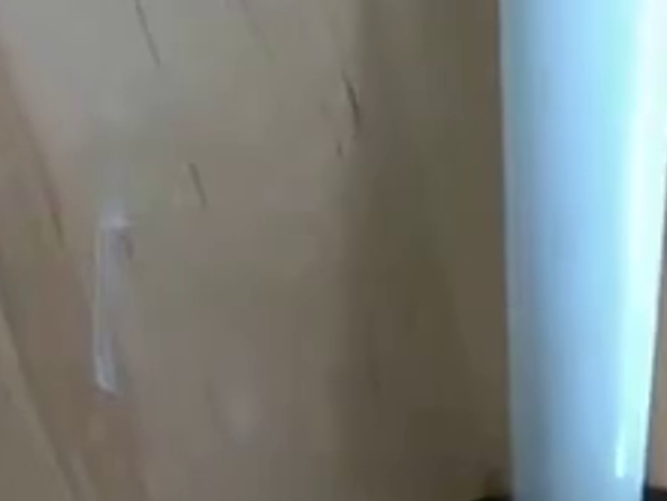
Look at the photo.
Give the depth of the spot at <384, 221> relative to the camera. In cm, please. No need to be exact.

9

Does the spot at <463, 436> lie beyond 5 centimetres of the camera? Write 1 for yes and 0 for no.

1

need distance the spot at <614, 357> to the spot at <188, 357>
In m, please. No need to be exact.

0.04

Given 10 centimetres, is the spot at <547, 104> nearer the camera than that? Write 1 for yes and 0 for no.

1

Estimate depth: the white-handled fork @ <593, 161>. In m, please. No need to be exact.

0.08

